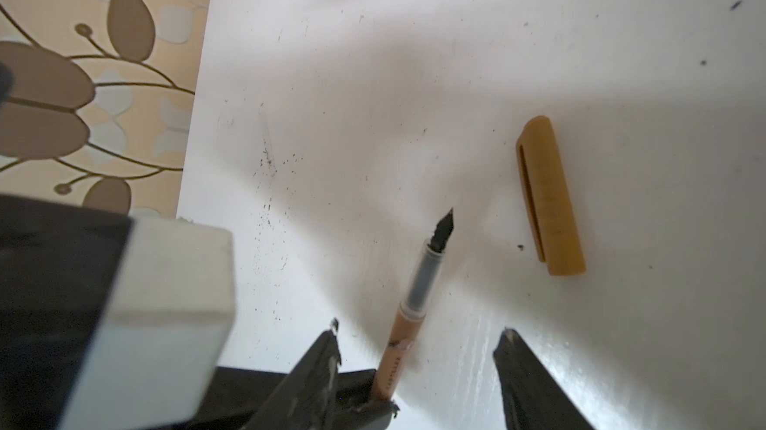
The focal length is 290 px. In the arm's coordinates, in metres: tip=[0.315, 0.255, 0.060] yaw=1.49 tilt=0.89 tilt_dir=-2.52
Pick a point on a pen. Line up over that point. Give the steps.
Pen: pixel (426, 276)
Spot straight below the gripper: (485, 312)
Gap right in the image ≈ -0.013 m
Gap up in the image ≈ 0.017 m
Image right, in the arm's axes = (cos(yaw), sin(yaw)) = (cos(1.49), sin(1.49)) = (0.081, 0.997)
Image up, in the arm's axes = (-sin(yaw), cos(yaw)) = (-0.997, 0.081)
Move = gap right · image right + gap up · image up = -0.013 · (0.081, 0.997) + 0.017 · (-0.997, 0.081) = (-0.018, -0.012) m
Target = tip + move = (0.315, 0.255) + (-0.018, -0.012) = (0.297, 0.243) m
Distance to move = √((-0.018)² + (-0.012)²) = 0.022 m
Lined up before the move (within 0.02 m)? 0.022 ≥ 0.02, so no
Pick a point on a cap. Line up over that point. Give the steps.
Cap: pixel (550, 197)
Spot straight below the gripper: (485, 312)
Gap right in the image ≈ 0.034 m
Gap up in the image ≈ 0.046 m
Image right, in the arm's axes = (cos(yaw), sin(yaw)) = (cos(1.49), sin(1.49)) = (0.081, 0.997)
Image up, in the arm's axes = (-sin(yaw), cos(yaw)) = (-0.997, 0.081)
Move = gap right · image right + gap up · image up = 0.034 · (0.081, 0.997) + 0.046 · (-0.997, 0.081) = (-0.043, 0.038) m
Target = tip + move = (0.315, 0.255) + (-0.043, 0.038) = (0.272, 0.293) m
Distance to move = √((-0.043)² + 0.038²) = 0.057 m
Lined up before the move (within 0.02 m)? 0.057 ≥ 0.02, so no
